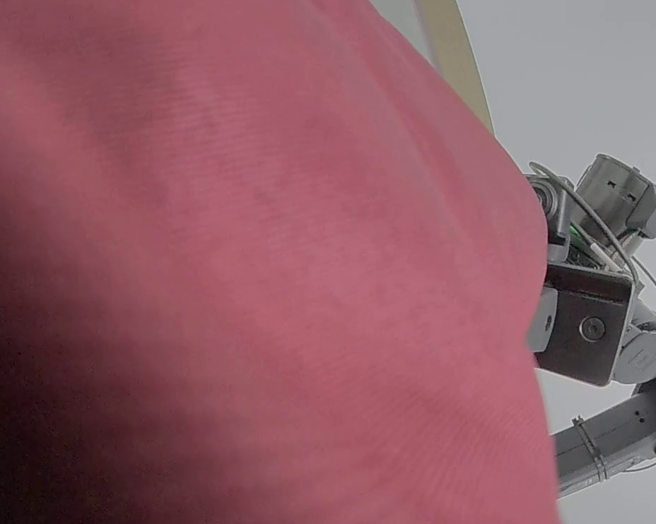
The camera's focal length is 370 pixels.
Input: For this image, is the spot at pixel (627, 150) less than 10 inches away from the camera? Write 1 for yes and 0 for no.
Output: 0
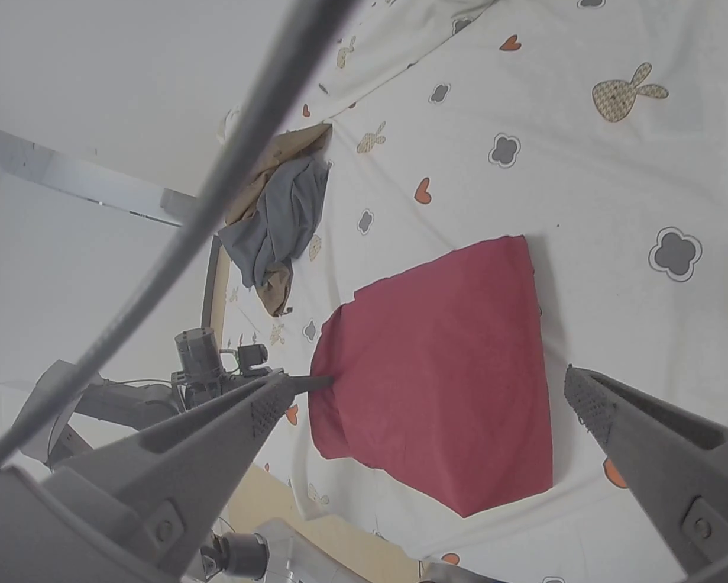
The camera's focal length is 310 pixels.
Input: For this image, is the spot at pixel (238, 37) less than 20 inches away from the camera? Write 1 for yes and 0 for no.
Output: 0
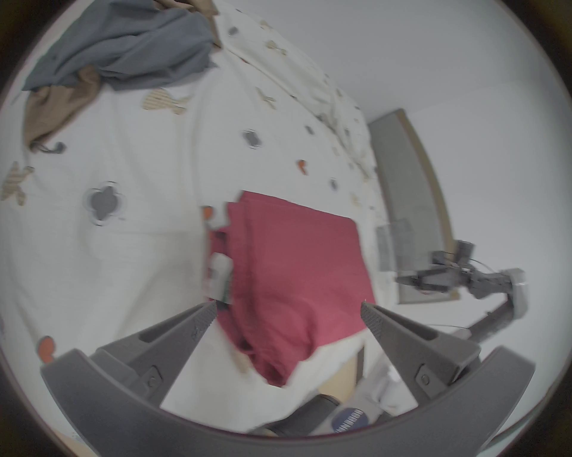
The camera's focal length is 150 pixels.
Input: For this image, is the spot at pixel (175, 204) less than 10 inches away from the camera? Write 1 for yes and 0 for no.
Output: 1
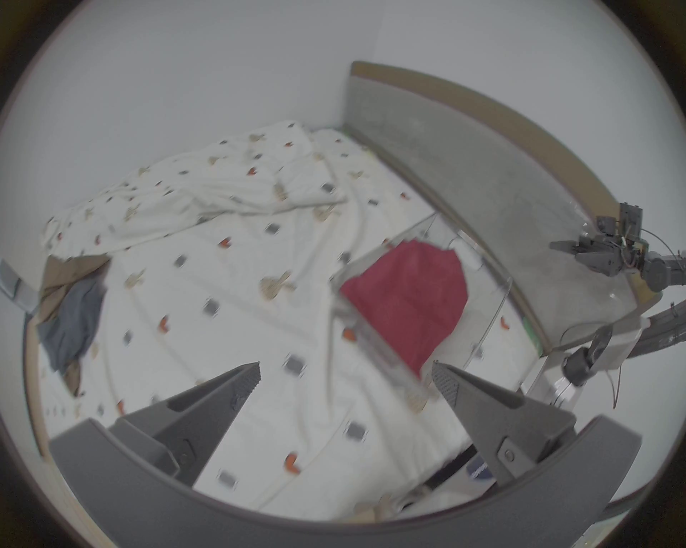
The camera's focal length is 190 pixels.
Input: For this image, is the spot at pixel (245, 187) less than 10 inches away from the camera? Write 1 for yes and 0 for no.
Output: 0
